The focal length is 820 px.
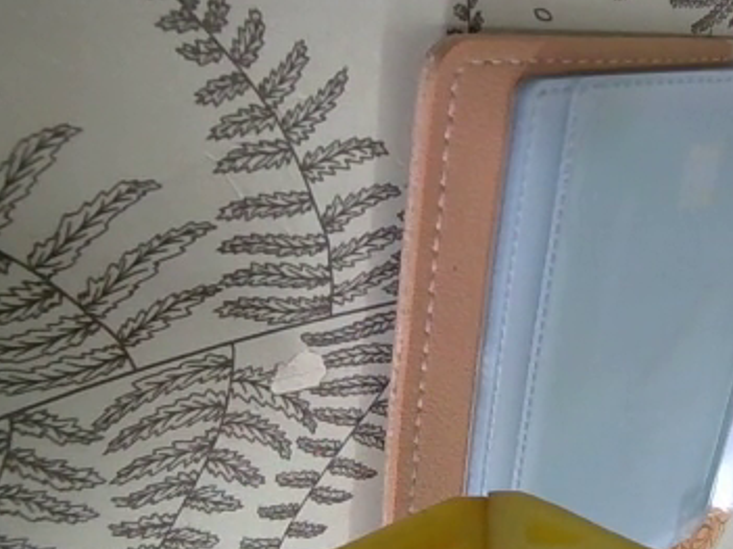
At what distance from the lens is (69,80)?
8.1 cm

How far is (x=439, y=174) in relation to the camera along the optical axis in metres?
0.100

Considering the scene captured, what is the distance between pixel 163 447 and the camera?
0.337 ft

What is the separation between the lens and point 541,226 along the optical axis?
0.107m

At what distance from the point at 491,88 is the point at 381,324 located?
0.116 feet

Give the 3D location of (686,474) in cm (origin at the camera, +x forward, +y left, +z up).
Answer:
(15.2, -6.2, -3.9)

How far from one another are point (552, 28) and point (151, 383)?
68mm

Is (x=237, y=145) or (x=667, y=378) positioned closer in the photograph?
(x=237, y=145)

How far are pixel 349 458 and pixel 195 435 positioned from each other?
0.080 ft

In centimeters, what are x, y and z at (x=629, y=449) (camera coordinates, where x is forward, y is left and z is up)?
(13.8, -4.6, -3.1)

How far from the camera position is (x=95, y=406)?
9.6cm

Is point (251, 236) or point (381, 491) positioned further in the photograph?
point (381, 491)

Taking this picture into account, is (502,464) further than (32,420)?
Yes

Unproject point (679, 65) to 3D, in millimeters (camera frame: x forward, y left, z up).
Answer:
(115, -46, 31)

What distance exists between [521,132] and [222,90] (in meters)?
0.036

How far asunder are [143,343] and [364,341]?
30 mm

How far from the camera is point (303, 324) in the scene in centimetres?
10.6

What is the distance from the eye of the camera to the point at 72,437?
96 millimetres

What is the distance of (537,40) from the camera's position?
100 mm

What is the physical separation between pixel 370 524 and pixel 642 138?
7.1 cm

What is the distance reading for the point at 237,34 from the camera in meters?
0.087
